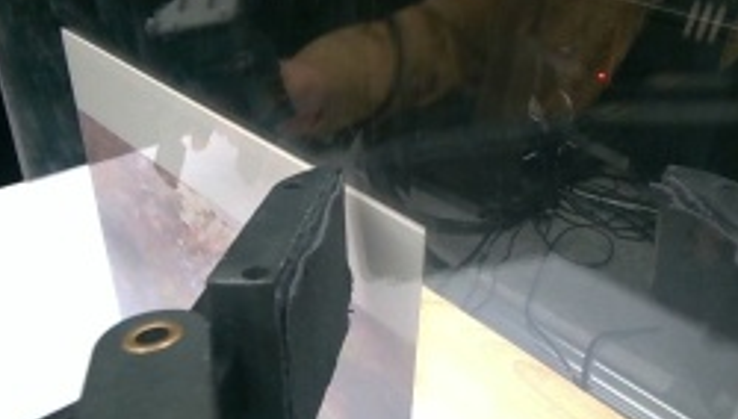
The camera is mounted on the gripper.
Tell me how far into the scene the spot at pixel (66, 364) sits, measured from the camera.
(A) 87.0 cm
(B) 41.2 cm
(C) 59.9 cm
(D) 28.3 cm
(B) 41.2 cm

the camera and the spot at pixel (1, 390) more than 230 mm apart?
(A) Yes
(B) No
(A) Yes

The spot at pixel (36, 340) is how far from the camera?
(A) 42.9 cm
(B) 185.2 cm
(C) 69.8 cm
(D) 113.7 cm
(A) 42.9 cm

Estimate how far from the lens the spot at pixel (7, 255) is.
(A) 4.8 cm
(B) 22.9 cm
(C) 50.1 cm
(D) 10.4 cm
(C) 50.1 cm

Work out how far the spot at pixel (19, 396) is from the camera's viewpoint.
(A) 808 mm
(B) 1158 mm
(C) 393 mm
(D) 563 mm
(C) 393 mm

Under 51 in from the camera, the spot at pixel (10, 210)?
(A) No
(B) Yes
(B) Yes

